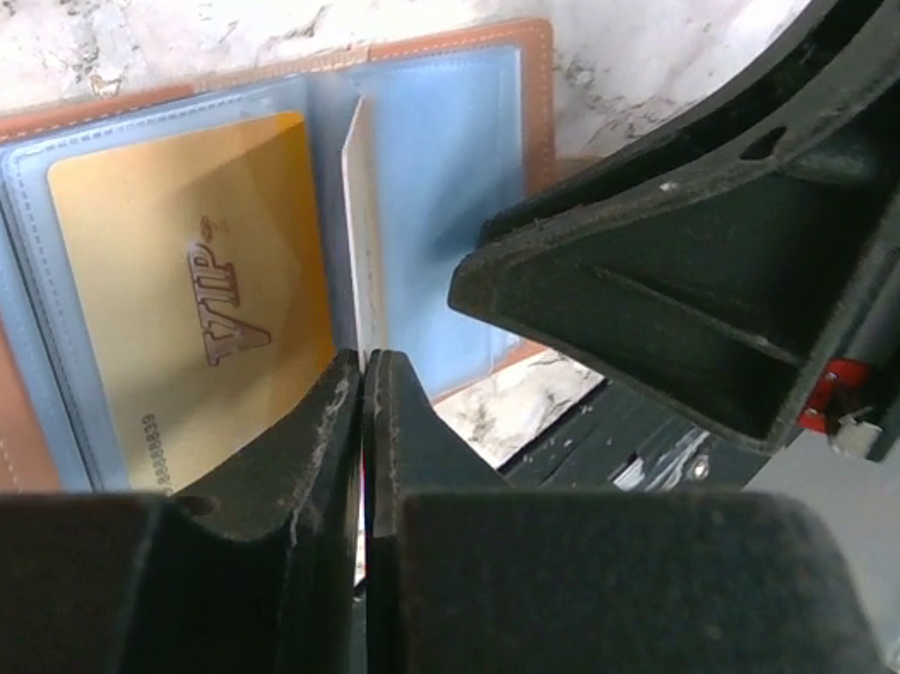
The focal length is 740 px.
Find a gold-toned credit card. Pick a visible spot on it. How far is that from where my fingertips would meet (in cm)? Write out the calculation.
Where the fingertips would meet: pixel (371, 366), depth ~ 14.9 cm
Gold-toned credit card: pixel (185, 207), depth ~ 14.9 cm
Ahead = object depth - fingertip depth = 14.9 - 14.9 = 0.0 cm
Right of the fingertips ~ -3.7 cm
Down from the fingertips ~ -3.2 cm
Total distance = sqrt(ahead**2 + right**2 + down**2) = sqrt(0.0**2 + (-3.7)**2 + (-3.2)**2) = 4.9 cm
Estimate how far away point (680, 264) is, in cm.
16.0
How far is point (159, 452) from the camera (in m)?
0.160
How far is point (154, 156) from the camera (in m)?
0.142
